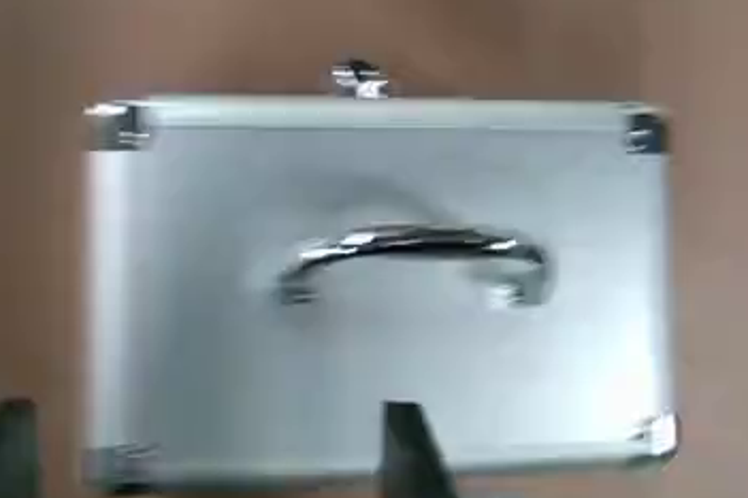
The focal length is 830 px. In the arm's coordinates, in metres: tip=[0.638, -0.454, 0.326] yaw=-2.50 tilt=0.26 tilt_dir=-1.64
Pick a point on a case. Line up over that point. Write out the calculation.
Case: at (188, 281)
Going straight down, the gripper lands at: (168, 322)
Error right in the picture ≈ 0.008 m
Error up in the picture ≈ 0.015 m
Picture right, in the arm's axes = (cos(yaw), sin(yaw)) = (cos(-2.50), sin(-2.50)) = (-0.801, -0.598)
Picture up, in the arm's axes = (-sin(yaw), cos(yaw)) = (0.598, -0.801)
Move = error right · picture right + error up · picture up = 0.008 · (-0.801, -0.598) + 0.015 · (0.598, -0.801) = (0.003, -0.017) m
Target = tip + move = (0.638, -0.454) + (0.003, -0.017) = (0.641, -0.471) m
Distance to move = √(0.003² + (-0.017)²) = 0.017 m
Already lined up (within 0.02 m)? 0.017 < 0.02, so yes
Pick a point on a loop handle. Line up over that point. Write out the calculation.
Loop handle: at (414, 241)
Going straight down, the gripper lands at: (168, 322)
Error right in the picture ≈ 0.096 m
Error up in the picture ≈ 0.030 m
Picture right, in the arm's axes = (cos(yaw), sin(yaw)) = (cos(-2.50), sin(-2.50)) = (-0.801, -0.598)
Picture up, in the arm's axes = (-sin(yaw), cos(yaw)) = (0.598, -0.801)
Move = error right · picture right + error up · picture up = 0.096 · (-0.801, -0.598) + 0.030 · (0.598, -0.801) = (-0.059, -0.081) m
Target = tip + move = (0.638, -0.454) + (-0.059, -0.081) = (0.579, -0.535) m
Distance to move = √((-0.059)² + (-0.081)²) = 0.100 m
Already lined up (within 0.02 m)? 0.100 ≥ 0.02, so no
